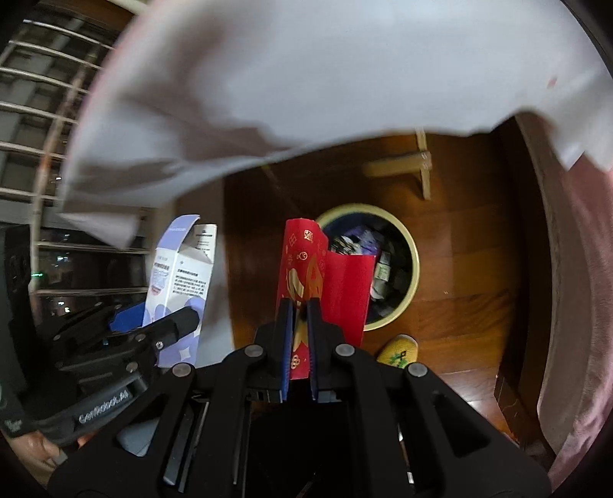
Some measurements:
does the spot at pixel (233, 95) exceed 20 cm in distance from the camera
Write 1 for yes and 0 for no.
0
does the spot at pixel (308, 40) exceed 16 cm in distance from the camera
Write 1 for yes and 0 for no.
0
does the spot at pixel (442, 325) exceed 120 cm in distance from the camera
Write 1 for yes and 0 for no.
0
does the spot at pixel (320, 373) exceed 5.1 cm in distance from the camera
Write 1 for yes and 0 for no.
1
does the spot at pixel (476, 158) exceed 100 cm in distance from the camera
Write 1 for yes and 0 for no.
0
does the spot at pixel (111, 171) exceed 10 cm in distance from the camera
Write 1 for yes and 0 for no.
1
